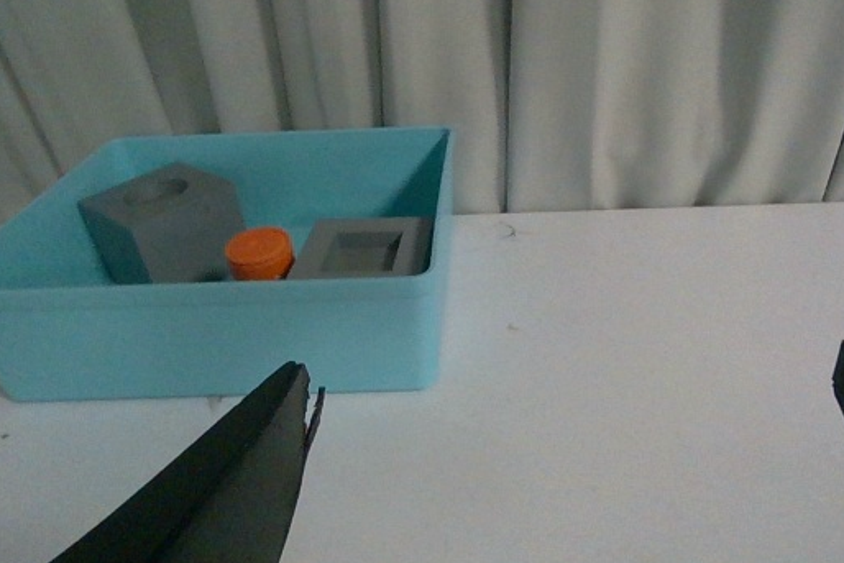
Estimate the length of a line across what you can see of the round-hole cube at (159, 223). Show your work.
Actual size ≈ 12.4 cm
Edge pixels: (85, 228), (243, 219)
Size in pixels = sqrt((243 - 85)^2 + (228 - 219)^2) = 158 px
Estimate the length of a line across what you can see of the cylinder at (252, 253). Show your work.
Actual size ≈ 4.6 cm
Edge pixels: (225, 253), (293, 253)
Size in pixels = 293 - 225 = 68 px
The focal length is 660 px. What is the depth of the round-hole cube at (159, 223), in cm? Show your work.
Depth = focal length * actual size / size in pixels = 660 * 12.4 / 158 = 51.8 cm
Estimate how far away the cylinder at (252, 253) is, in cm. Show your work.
Depth = focal length * actual size / size in pixels = 660 * 4.6 / 68 = 44.6 cm
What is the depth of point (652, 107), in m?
0.597
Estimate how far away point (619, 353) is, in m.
0.478
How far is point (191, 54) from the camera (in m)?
0.570
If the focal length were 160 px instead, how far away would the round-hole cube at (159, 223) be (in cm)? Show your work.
Depth = focal length * actual size / size in pixels = 160 * 12.4 / 158 = 12.6 cm
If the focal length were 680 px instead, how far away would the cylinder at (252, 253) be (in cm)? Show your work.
Depth = focal length * actual size / size in pixels = 680 * 4.6 / 68 = 46.0 cm
